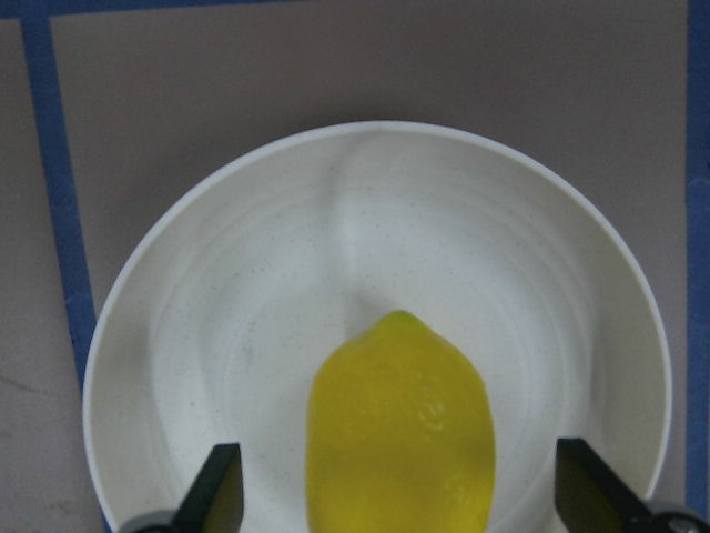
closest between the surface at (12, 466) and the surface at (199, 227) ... surface at (199, 227)
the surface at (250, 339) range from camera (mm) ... 191
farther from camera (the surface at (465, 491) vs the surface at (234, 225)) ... surface at (234, 225)
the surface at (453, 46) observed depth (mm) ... 182
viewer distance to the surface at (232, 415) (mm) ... 195
